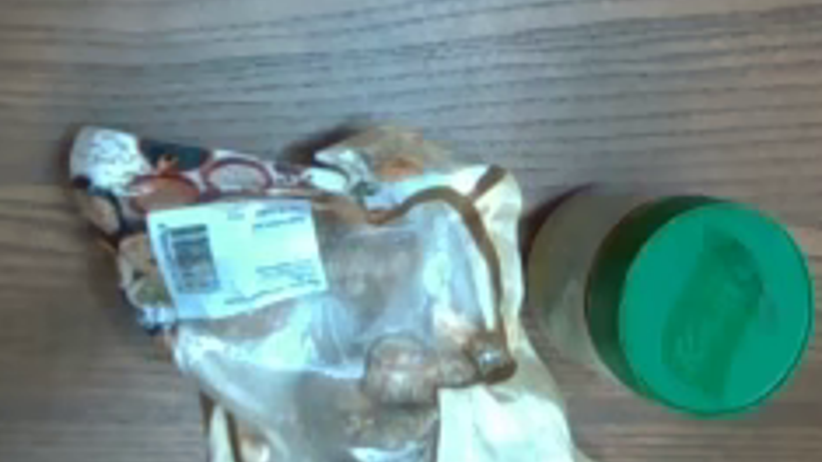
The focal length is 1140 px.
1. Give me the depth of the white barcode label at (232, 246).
34.6 centimeters.
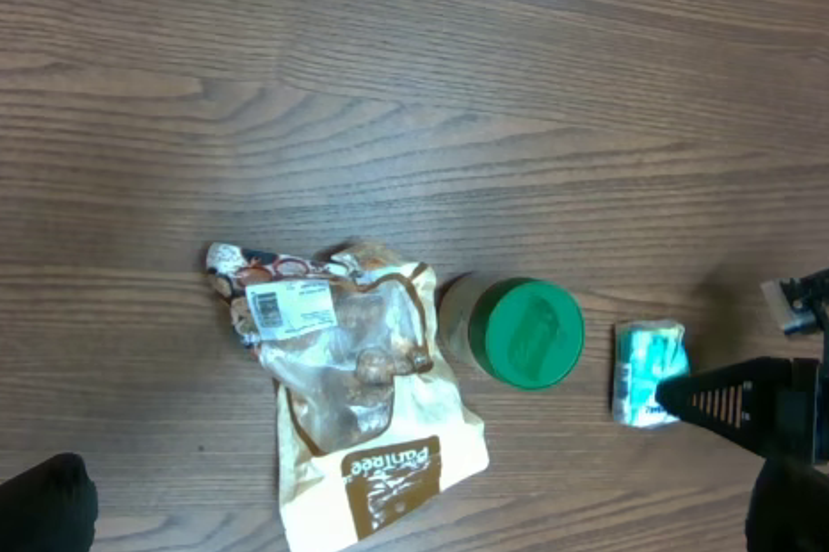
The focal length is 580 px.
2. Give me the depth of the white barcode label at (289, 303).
34.6 centimeters.
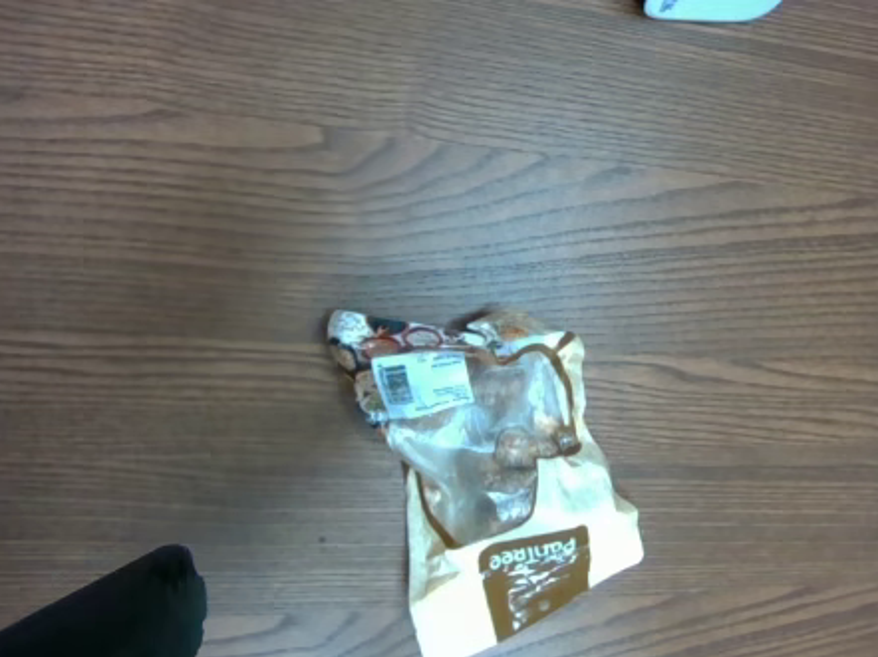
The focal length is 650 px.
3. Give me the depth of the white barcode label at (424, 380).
34.8 centimeters.
